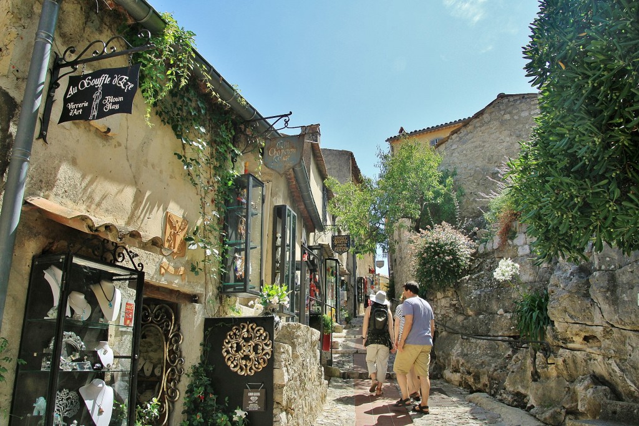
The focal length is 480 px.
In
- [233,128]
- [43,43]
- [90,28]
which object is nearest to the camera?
[43,43]

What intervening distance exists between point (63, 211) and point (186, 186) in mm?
2269

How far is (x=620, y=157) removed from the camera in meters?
4.23

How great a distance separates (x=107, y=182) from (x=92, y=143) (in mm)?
393

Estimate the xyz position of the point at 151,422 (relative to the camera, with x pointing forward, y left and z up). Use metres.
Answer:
(5.28, 1.84, -2.31)

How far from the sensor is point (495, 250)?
12.3 metres

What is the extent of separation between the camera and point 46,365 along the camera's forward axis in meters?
3.71

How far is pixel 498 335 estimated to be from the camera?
10125 millimetres

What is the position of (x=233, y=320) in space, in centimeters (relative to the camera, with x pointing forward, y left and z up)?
(582, 105, -130)

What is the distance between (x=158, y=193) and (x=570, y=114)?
4.27 meters

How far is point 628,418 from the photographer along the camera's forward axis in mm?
5801

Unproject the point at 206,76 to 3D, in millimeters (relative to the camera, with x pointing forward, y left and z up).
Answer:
(6016, 1418, 1711)

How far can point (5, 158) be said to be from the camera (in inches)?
145

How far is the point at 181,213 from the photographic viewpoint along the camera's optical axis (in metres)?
5.81

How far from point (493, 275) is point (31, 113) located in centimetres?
1025

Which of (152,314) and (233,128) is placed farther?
(233,128)

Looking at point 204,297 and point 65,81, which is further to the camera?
point 204,297

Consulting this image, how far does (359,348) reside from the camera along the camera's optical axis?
13.8 m

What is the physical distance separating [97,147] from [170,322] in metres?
2.28

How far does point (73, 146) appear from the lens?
4285 mm

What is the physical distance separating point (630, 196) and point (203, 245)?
453cm

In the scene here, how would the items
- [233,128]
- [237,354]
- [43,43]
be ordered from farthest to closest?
[233,128] > [237,354] > [43,43]

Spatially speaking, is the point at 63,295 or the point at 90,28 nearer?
the point at 63,295
